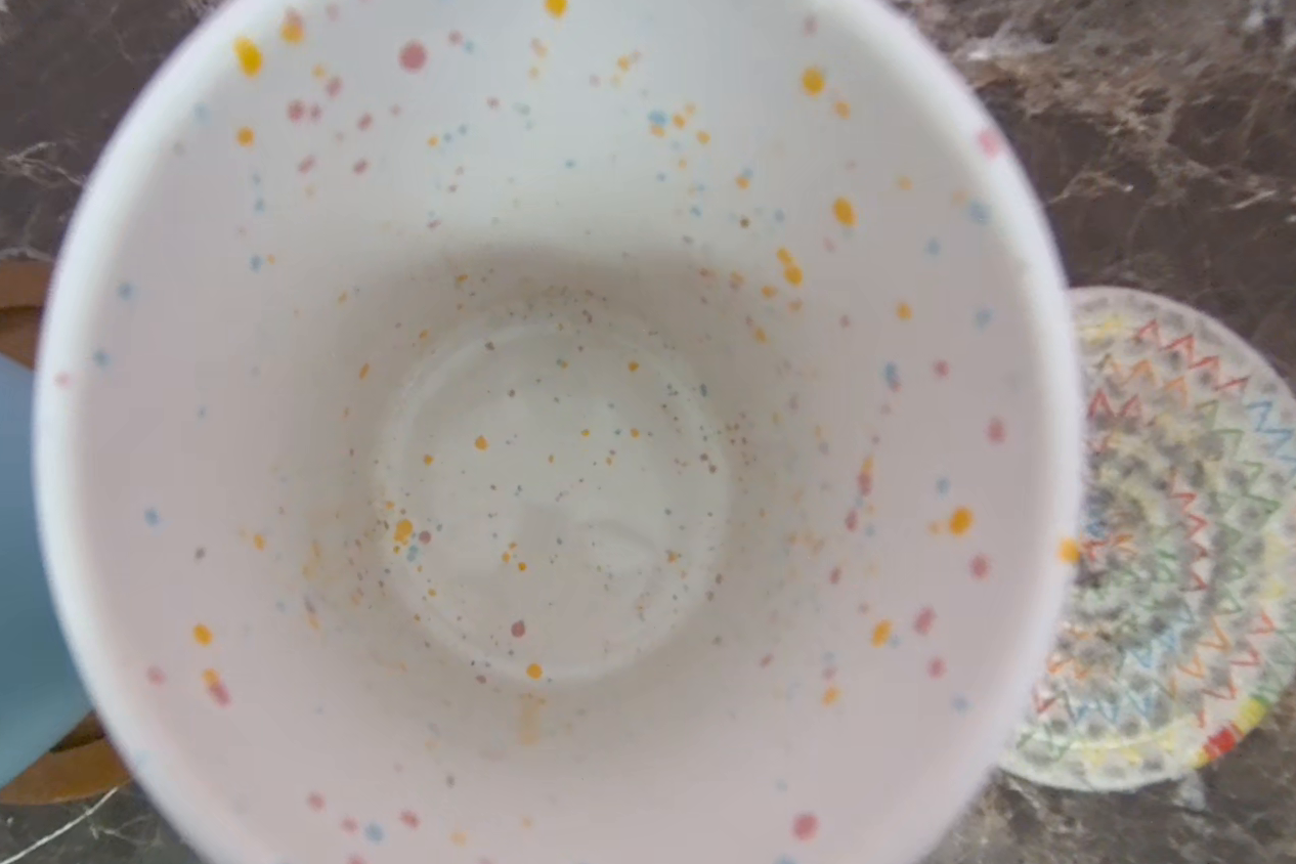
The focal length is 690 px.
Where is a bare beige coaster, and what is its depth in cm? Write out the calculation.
Pixel: (1189, 546)
Endpoints: (1155, 783), (1222, 325)
Size in pixels = sqrt((1222 - 1155)^2 + (783 - 325)^2) = 463 px
Physical size: about 9.8 cm
Distance = focal length * physical size / size in pixels = 690 * 9.8 / 463 = 14.6 cm
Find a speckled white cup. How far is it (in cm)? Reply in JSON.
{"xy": [552, 418], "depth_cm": 13.3}
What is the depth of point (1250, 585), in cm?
15.5
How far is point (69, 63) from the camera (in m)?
0.16
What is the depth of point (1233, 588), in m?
0.15
